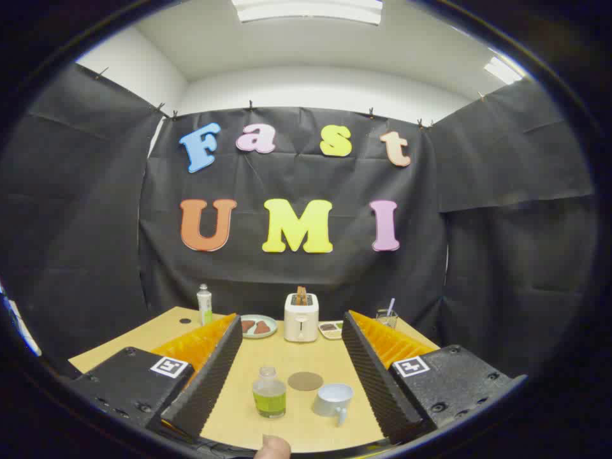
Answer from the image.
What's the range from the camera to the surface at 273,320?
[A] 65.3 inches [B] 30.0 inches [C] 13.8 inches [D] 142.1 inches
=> [B]
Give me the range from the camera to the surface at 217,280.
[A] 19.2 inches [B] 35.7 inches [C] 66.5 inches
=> [B]
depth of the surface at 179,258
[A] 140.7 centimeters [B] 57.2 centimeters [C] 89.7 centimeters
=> [C]
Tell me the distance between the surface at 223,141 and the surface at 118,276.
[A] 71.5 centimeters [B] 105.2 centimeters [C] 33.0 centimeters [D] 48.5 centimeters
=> [B]
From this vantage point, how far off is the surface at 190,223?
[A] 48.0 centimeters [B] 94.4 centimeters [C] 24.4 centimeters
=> [B]
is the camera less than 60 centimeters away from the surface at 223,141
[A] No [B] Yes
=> [A]
